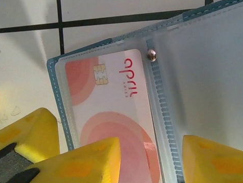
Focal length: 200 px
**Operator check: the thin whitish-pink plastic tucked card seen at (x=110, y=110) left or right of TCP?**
left

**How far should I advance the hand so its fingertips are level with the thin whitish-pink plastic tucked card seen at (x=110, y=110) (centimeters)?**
2.4

